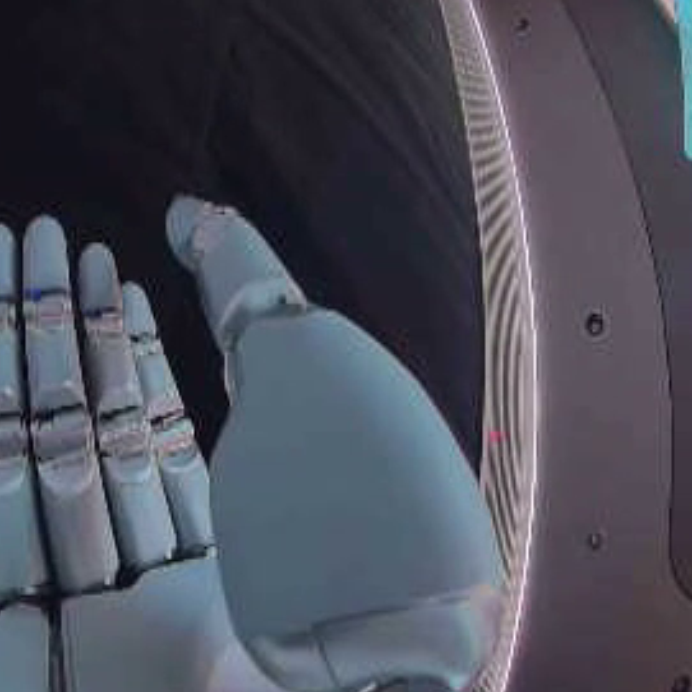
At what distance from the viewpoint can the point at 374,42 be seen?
1176mm

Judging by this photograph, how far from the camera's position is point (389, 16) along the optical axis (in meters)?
1.33

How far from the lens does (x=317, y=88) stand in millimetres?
891

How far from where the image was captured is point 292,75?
2.704 ft
